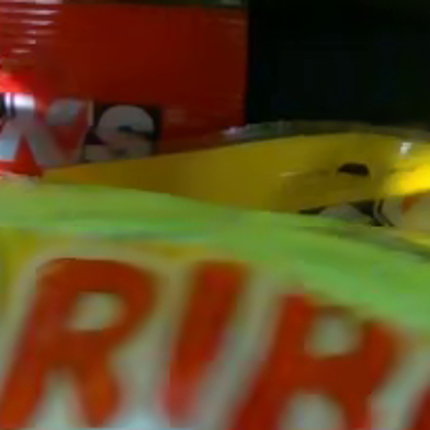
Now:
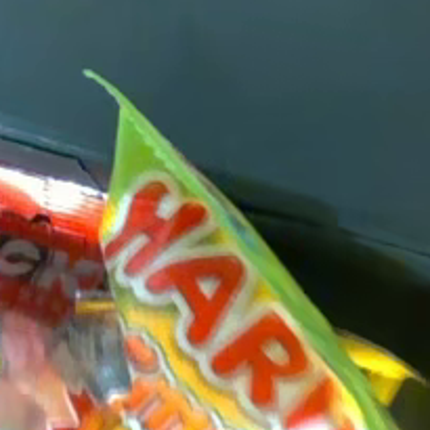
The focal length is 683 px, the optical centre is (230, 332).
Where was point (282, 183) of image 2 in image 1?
out of view
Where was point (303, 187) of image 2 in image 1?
out of view
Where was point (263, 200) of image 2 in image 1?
out of view
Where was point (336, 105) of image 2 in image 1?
out of view
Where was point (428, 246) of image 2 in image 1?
out of view
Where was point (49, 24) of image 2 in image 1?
out of view
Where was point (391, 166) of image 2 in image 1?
out of view
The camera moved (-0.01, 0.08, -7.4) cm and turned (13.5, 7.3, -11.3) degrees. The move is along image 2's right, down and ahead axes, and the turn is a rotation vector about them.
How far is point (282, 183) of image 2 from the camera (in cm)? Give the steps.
Same point in image 1: out of view, so can't triangulate
Depth: about 17.2 cm
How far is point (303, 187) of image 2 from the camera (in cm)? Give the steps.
Same point in image 1: out of view, so can't triangulate
Depth: about 17.3 cm
